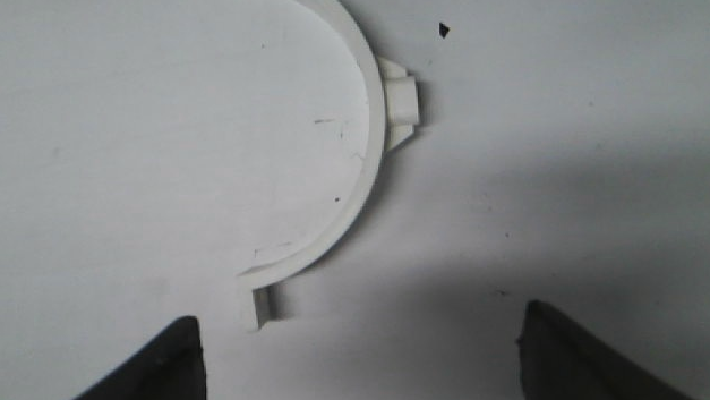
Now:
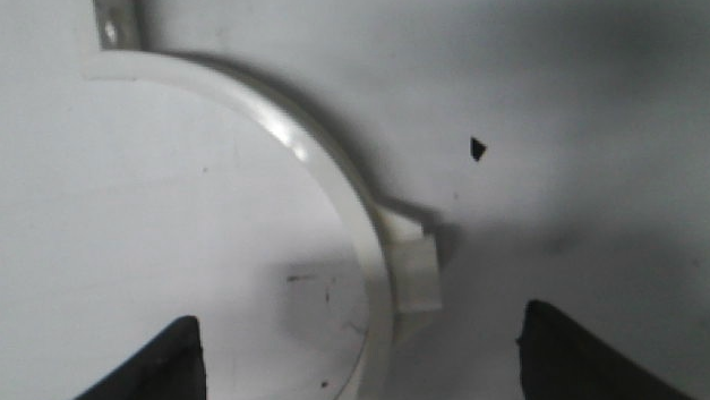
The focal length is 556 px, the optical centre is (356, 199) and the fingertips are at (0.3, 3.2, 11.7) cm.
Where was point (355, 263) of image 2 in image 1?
[362, 108]
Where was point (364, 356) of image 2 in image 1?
[364, 171]
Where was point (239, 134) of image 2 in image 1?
[289, 19]
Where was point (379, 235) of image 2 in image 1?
[378, 71]
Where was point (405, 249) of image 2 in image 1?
[395, 82]
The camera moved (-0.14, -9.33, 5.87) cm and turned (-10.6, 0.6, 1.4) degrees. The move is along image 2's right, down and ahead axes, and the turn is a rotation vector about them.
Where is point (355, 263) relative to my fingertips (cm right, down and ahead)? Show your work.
In image 1: (362, 108)
Lens distortion: small
With the camera's turn undone = (362, 108) rotated by (10.6, -0.6, -1.4) degrees = (353, -2)
Disparity in y = -2 - 263 = -265 px
Pixels from centre = -2 - 199 = -201 px
Depth = (focal length × move down - pixels from centre × move ahead) / disparity = (556 × (-9.33) - (-201) × 5.87) / (-265) = (-5187.48 - (-1179.87)) / (-265) = -4007.61 / (-265) = 15.1 cm
Right of the camera = (x - centre x) × depth / focal length = (355 - 356) × 15.1 / 556 = 0.0 cm
Down from the camera = (y - centre y) × depth / focal length = (263 - 199) × 15.1 / 556 = 1.7 cm
From the fingertips = (right, down, depth) - fingertips = (0.0, 1.7, 15.1) - (0.3, 3.2, 11.7) = (-0.3, -1.5, 3.4) cm
Would closing now pinch that exact spot? no
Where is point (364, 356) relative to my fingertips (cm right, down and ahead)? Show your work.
In image 1: (364, 171)
Lens distortion: small
With the camera's turn undone = (364, 171) rotated by (10.6, -0.6, -1.4) degrees = (356, 66)
Disparity in y = 66 - 356 = -290 px
Pixels from centre = 66 - 199 = -133 px
Depth = (focal length × move down - pixels from centre × move ahead) / disparity = (556 × (-9.33) - (-133) × 5.87) / (-290) = (-5187.48 - (-780.71)) / (-290) = -4406.77 / (-290) = 15.2 cm
Right of the camera = (x - centre x) × depth / focal length = (364 - 356) × 15.2 / 556 = 0.2 cm
Down from the camera = (y - centre y) × depth / focal length = (356 - 199) × 15.2 / 556 = 4.3 cm
From the fingertips = (right, down, depth) - fingertips = (0.2, 4.3, 15.2) - (0.3, 3.2, 11.7) = (-0.1, 1.1, 3.5) cm
Would closing now pinch that exact spot? no
